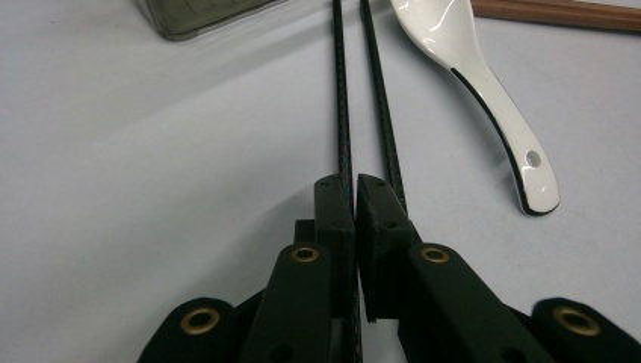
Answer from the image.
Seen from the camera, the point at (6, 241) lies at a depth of 101 mm.
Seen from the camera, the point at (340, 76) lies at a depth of 147 mm.
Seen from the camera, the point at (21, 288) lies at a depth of 95 mm.
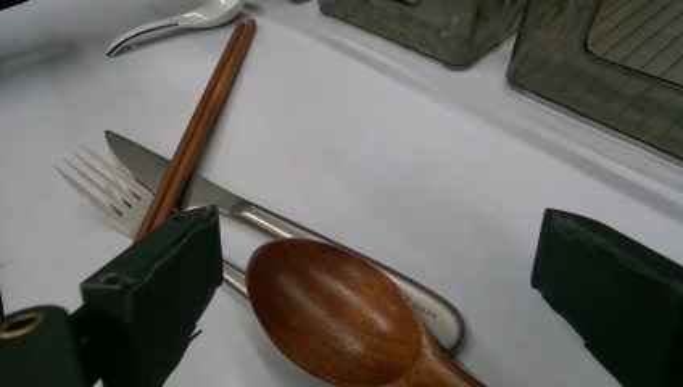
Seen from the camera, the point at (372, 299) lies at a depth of 118 mm.
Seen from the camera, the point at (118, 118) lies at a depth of 242 mm.
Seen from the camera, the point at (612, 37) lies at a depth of 212 mm.
